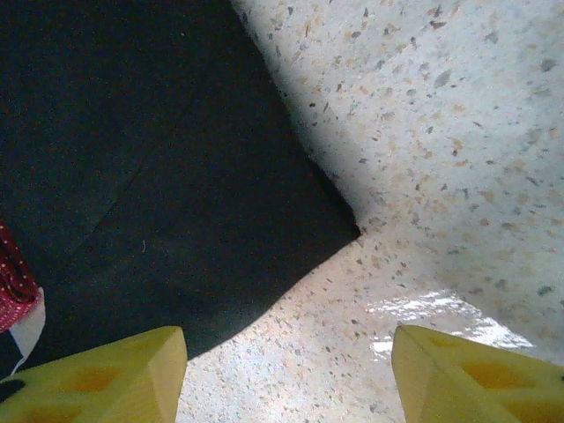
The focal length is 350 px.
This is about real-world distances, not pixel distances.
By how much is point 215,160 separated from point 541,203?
0.355 feet

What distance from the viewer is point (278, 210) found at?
0.13m

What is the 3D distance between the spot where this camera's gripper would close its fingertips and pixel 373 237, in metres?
0.04

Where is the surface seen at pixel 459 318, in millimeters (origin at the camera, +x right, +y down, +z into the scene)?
(52, 31, 101)

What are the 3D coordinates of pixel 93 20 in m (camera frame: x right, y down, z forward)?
(-0.088, -0.090, 0.159)

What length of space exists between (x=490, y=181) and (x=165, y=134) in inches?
5.01

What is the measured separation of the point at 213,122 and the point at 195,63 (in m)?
0.02

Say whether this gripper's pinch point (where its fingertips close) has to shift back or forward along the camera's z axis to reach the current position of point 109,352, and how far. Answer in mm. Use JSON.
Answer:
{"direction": "back", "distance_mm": 18}

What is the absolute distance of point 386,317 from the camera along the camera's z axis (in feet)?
0.38

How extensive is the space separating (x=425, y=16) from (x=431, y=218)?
52 millimetres

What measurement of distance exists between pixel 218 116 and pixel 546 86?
100 mm

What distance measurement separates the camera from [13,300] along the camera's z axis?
38.3cm

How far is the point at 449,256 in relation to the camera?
9.7 centimetres

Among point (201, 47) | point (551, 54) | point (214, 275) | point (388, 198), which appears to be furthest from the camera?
point (214, 275)

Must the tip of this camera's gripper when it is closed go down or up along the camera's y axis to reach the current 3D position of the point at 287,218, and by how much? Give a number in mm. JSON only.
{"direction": "up", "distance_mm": 33}

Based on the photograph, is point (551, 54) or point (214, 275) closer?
point (551, 54)

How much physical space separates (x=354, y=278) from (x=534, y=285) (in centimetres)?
5.1

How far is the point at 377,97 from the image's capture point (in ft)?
0.31

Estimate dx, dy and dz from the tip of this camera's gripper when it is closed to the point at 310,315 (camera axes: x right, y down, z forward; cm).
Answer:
(1.0, 0.6, 4.5)

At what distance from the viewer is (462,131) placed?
0.281 ft

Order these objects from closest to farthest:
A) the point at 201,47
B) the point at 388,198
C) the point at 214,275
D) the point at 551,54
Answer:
1. the point at 551,54
2. the point at 388,198
3. the point at 201,47
4. the point at 214,275

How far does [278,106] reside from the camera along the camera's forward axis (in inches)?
4.53

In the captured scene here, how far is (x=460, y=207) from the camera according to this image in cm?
9.1

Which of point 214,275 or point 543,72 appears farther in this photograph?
point 214,275

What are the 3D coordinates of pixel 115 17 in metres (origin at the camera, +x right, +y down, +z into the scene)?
(-0.074, -0.087, 0.150)

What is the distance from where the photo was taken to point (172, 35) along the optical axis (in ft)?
0.43

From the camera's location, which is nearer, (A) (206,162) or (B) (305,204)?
(B) (305,204)
